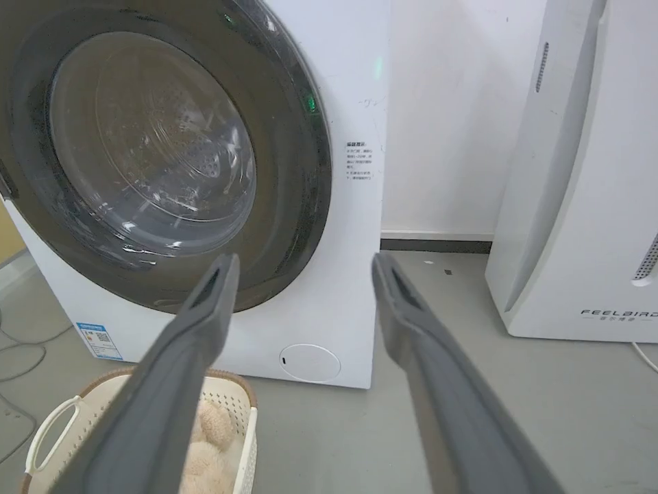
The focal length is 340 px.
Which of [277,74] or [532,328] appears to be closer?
[277,74]

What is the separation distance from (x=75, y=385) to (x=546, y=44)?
44.82 inches

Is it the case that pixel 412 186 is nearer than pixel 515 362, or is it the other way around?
pixel 515 362

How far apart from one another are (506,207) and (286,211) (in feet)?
1.882

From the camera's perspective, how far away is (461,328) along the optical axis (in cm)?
80.8

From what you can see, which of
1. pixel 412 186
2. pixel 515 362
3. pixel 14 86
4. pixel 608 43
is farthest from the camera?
pixel 412 186

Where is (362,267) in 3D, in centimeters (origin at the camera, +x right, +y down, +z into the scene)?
(4.8, 2.8, 48.6)

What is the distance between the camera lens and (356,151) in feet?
1.297

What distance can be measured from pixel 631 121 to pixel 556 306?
360mm

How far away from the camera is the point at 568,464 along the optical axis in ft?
1.822

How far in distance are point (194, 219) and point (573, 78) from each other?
60.8 cm

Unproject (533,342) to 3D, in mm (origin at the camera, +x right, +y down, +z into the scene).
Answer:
(443, 208, 765)

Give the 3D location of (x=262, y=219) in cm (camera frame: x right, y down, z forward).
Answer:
(-8.8, -3.6, 43.6)

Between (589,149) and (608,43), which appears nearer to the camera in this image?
(608,43)

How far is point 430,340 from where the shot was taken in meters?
0.079

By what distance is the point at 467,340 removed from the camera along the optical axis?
2.538 ft

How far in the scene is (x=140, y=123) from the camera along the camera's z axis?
1.498 ft

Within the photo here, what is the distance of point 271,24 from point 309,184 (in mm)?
162

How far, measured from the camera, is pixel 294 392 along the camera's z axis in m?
0.674

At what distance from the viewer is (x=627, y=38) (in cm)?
43.5

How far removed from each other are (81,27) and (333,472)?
28.29 inches

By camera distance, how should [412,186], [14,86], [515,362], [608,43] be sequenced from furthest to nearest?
[412,186] → [515,362] → [608,43] → [14,86]

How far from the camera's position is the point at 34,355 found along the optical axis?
761mm
